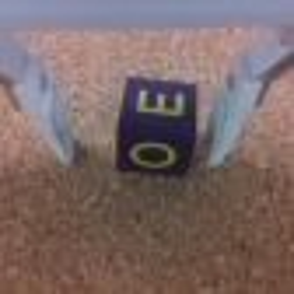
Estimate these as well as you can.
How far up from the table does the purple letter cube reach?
3.4 cm

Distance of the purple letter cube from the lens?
16.7 cm

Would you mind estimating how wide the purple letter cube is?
3.3 cm

